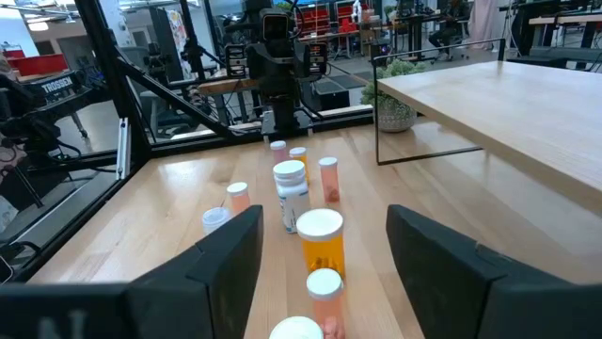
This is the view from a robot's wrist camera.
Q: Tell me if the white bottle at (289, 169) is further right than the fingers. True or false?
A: false
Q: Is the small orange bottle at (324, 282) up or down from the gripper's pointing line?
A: To aim directly at the small orange bottle at (324, 282), the end effector must shift, in its own frame, down.
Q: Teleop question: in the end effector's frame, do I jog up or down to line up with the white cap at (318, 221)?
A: To aim directly at the white cap at (318, 221), the end effector must shift, in its own frame, down.
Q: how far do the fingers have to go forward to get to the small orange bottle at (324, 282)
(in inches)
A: The axial distance from the jaws to the small orange bottle at (324, 282) is 3.5 inches.
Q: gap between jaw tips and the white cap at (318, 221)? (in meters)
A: The distance separating the white cap at (318, 221) from the fingertips is 0.187 meters.
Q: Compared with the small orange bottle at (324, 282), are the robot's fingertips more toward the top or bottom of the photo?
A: The robot's fingertips are closer to the top edge than the small orange bottle at (324, 282).
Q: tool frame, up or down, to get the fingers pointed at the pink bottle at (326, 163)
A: In the gripper's own frame, pointing straight at the pink bottle at (326, 163) requires the gripper to move down.
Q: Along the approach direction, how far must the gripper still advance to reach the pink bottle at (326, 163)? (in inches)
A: Ignoring sideways offset, the pink bottle at (326, 163) is ahead of the fingertips along the gripper's pointing direction by 12.1 inches.
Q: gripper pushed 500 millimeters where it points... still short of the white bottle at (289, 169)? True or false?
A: false
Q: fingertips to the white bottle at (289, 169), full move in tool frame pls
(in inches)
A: Using the gripper's own axes, the move from the fingertips to the white bottle at (289, 169) is 0.9 inches left, 2.9 inches down and 9.8 inches forward.
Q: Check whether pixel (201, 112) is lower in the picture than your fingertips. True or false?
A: False.
